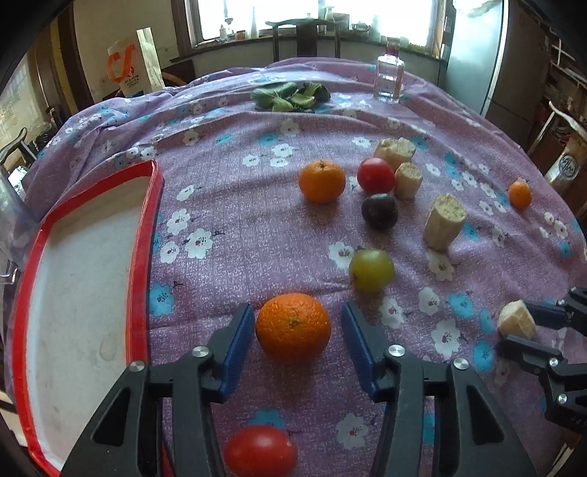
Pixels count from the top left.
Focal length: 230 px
<question>Moving straight at a fixed speed, which of the orange at (292, 327) or the dark plum would take the camera fewer seconds to touch?</question>
<answer>the orange</answer>
<question>Suppose one were moved onto the camera's line of sight to the other, both keeping their distances. Which of the orange at (292, 327) or the dark plum would do the blocking?</question>
<answer>the orange</answer>
<question>With a gradient filter shading the upper part of the frame, which of the dark plum or the orange at (292, 327) receives heavier shading?</question>
<answer>the dark plum</answer>
